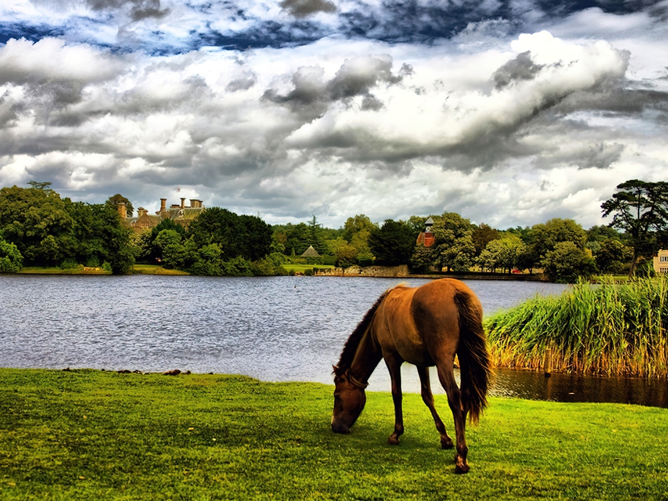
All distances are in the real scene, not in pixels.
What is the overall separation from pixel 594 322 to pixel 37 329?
2235cm

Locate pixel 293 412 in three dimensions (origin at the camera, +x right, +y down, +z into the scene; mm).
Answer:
(-663, 2663, 9365)

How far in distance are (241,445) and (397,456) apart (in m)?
1.93

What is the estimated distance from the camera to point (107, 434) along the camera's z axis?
7512 mm

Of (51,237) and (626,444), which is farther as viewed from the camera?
(51,237)

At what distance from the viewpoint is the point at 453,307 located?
653 centimetres

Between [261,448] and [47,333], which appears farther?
[47,333]

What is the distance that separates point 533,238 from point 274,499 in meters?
78.6

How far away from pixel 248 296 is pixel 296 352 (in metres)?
29.7

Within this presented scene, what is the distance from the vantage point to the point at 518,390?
1486 cm

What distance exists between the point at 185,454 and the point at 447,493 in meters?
3.07

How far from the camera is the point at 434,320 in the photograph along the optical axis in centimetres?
657

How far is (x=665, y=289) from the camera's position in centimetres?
1591

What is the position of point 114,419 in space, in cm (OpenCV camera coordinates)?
(-326, 252, 839)

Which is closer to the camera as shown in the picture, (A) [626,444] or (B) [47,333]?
(A) [626,444]

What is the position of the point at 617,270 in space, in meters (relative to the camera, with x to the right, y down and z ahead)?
(30.44, 2.17, 62.31)

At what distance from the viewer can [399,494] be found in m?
5.51

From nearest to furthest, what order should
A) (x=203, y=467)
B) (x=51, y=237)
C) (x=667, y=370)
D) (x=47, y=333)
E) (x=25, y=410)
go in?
(x=203, y=467), (x=25, y=410), (x=667, y=370), (x=47, y=333), (x=51, y=237)

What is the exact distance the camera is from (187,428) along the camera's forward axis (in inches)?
313

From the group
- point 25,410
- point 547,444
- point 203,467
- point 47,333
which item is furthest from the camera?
point 47,333

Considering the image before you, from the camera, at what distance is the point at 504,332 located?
59.9 feet

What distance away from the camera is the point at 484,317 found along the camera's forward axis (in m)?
25.1

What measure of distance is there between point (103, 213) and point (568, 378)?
7270cm
